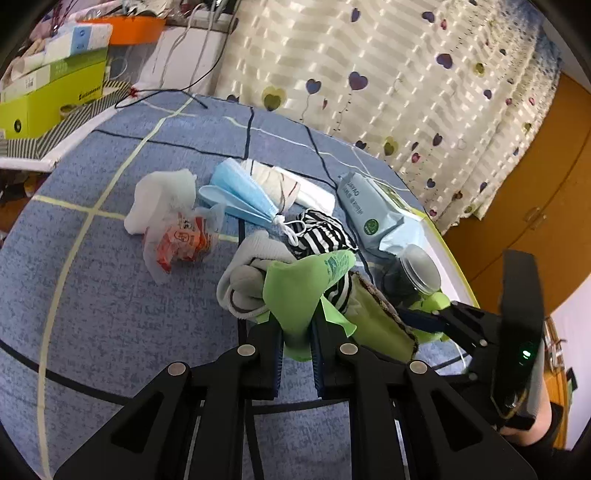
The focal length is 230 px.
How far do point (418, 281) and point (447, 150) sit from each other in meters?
0.916

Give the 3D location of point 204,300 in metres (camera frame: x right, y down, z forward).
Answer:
(-0.072, 0.042, 0.170)

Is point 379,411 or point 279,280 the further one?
point 279,280

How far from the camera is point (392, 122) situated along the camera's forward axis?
0.675 m

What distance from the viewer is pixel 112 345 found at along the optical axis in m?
0.111

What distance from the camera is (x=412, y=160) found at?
0.818m

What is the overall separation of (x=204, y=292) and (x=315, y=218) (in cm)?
14.6

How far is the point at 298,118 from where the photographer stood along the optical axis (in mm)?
581

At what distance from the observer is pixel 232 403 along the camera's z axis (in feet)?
0.171

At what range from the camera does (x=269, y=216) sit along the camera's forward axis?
0.224m

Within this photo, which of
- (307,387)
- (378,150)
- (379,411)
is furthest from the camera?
(378,150)

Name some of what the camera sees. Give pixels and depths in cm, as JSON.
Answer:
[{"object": "rolled white towel", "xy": [280, 181], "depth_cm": 25.3}, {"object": "bed", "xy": [110, 314], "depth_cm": 12.3}, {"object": "green cloth", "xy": [295, 291], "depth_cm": 10.0}, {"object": "white wad", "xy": [162, 199], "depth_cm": 13.5}, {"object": "red-printed bag", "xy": [181, 240], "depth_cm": 15.7}, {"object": "blue mask", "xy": [240, 195], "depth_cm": 21.9}]

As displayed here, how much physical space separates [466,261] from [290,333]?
4.071 feet

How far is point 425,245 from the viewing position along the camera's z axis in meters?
0.439

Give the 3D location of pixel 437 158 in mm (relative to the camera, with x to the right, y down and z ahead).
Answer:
(660, -407, 831)

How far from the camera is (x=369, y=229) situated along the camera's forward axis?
30.9 cm

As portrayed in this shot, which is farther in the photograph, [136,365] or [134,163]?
[134,163]

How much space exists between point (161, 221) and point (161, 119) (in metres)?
0.306
